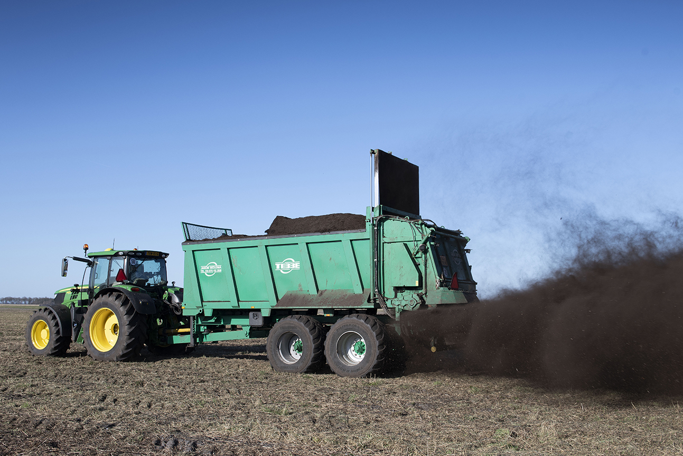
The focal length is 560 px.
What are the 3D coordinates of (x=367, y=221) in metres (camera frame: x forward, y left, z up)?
(9.59, -0.44, 0.11)

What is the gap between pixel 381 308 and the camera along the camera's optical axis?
938 centimetres

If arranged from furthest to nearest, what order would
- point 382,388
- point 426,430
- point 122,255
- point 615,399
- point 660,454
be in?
point 122,255
point 382,388
point 615,399
point 426,430
point 660,454

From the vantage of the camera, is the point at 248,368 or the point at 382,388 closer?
the point at 382,388

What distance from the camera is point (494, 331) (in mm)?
8464

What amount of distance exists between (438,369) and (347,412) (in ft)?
11.8

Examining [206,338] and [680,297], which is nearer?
[680,297]

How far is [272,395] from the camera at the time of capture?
772 cm

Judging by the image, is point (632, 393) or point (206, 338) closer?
point (632, 393)

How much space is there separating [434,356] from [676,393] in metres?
3.77

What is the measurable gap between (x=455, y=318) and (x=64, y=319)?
8.59 m

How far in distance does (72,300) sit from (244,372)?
5055mm

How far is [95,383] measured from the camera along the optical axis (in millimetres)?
8690

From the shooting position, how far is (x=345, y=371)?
9292 millimetres

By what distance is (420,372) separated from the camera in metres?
9.78

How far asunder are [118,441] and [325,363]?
517cm

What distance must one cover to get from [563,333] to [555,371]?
0.58 meters

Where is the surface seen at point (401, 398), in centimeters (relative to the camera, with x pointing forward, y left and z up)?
(752, -81, -229)

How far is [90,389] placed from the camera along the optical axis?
322 inches

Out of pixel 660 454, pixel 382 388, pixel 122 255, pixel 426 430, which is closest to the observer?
pixel 660 454

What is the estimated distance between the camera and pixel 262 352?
14.3 meters

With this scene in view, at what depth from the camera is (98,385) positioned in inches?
334

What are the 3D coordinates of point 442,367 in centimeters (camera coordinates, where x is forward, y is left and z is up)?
(971, -176, -242)
